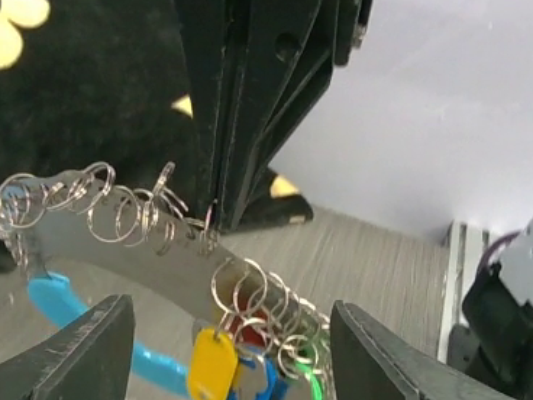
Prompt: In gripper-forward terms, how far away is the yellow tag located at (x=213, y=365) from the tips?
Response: 1.1 in

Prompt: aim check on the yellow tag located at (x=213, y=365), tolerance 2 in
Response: No

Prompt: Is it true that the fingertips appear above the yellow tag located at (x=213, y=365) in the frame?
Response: Yes

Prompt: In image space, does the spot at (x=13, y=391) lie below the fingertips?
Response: Yes

